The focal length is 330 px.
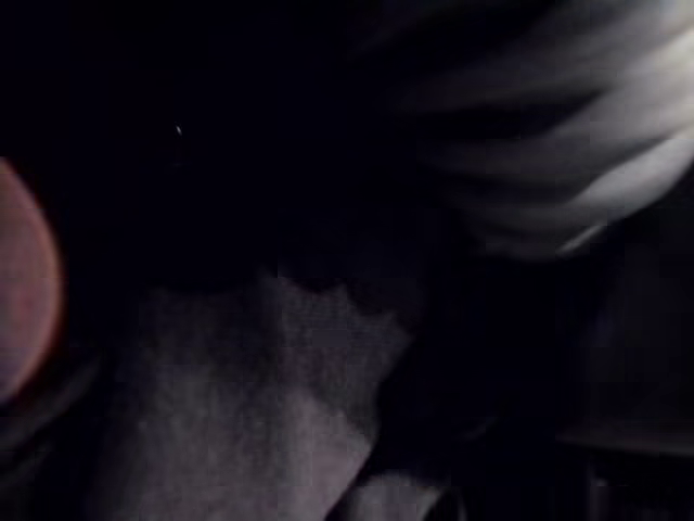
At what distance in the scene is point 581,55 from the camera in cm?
7.7
